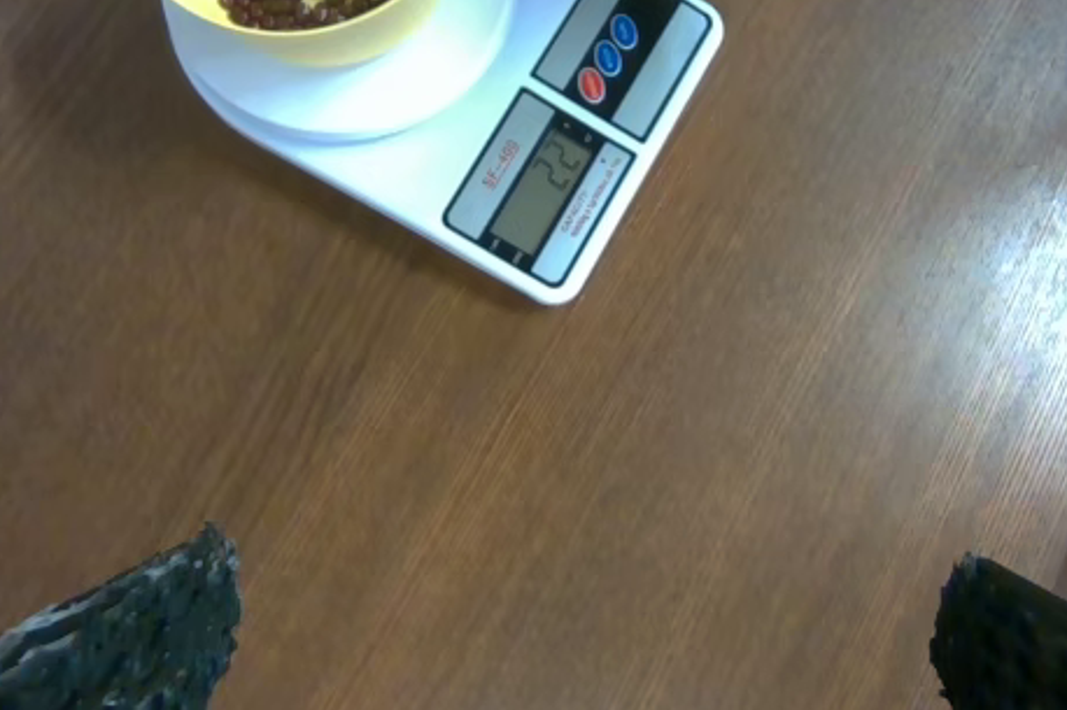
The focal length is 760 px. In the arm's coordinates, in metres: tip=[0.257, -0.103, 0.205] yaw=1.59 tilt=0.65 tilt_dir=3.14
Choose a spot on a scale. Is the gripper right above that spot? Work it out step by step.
Scale: at (492, 133)
Where the gripper would land: (587, 509)
Offset right in the image ~ -0.040 m
Offset up in the image ~ 0.151 m
Image right, in the arm's axes = (cos(yaw), sin(yaw)) = (cos(1.59), sin(1.59)) = (-0.019, 1.000)
Image up, in the arm's axes = (-sin(yaw), cos(yaw)) = (-1.000, -0.019)
Move = offset right * image right + offset up * image up = -0.040 * (-0.019, 1.000) + 0.151 * (-1.000, -0.019) = (-0.150, -0.043) m
Target = tip + move = (0.257, -0.103) + (-0.150, -0.043) = (0.107, -0.146) m
Distance to move = sqrt((-0.150)**2 + (-0.043)**2) = 0.156 m
Lined up (within 0.02 m)? 0.156 >= 0.02, so no
